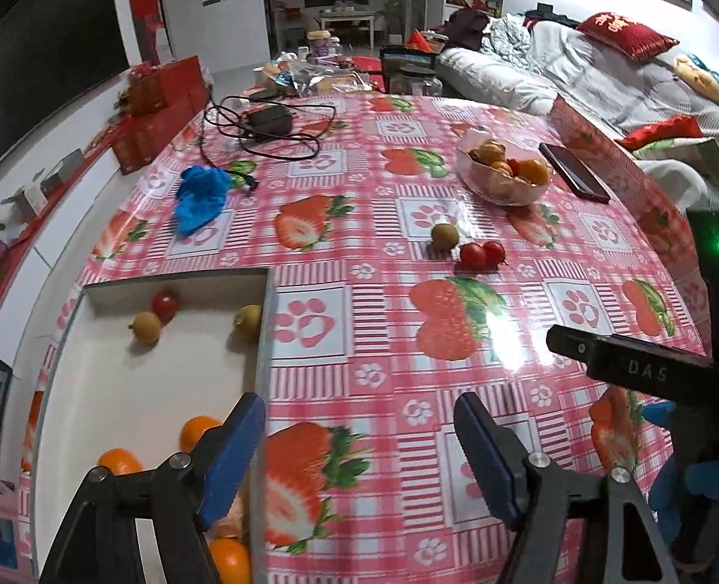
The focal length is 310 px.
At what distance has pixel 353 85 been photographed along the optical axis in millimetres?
775

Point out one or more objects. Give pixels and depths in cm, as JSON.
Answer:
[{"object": "counter", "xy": [376, 325], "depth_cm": 23.4}, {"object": "shallow tray", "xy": [262, 356], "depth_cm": 18.5}]

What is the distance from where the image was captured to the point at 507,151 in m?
0.358

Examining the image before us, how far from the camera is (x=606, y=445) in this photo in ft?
0.530

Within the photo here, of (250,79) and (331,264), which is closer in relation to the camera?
(331,264)

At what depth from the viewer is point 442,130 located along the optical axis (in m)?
0.464

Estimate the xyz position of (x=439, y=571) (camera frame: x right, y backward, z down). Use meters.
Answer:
(0.049, -0.125, 0.165)

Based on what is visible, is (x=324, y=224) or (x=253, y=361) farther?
(x=324, y=224)

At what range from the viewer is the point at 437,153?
0.407 m

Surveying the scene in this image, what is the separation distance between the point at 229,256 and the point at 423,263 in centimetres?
18.4

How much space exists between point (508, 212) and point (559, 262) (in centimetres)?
8.6

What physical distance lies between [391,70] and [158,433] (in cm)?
105.8

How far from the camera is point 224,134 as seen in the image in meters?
0.465

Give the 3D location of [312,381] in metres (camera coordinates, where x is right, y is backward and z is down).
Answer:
(-0.032, -0.207, 0.061)

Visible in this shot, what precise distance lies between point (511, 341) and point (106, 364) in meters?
0.347

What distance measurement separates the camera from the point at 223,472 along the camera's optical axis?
71 mm

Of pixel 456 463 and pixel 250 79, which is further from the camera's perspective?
pixel 250 79

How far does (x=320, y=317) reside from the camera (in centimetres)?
23.9
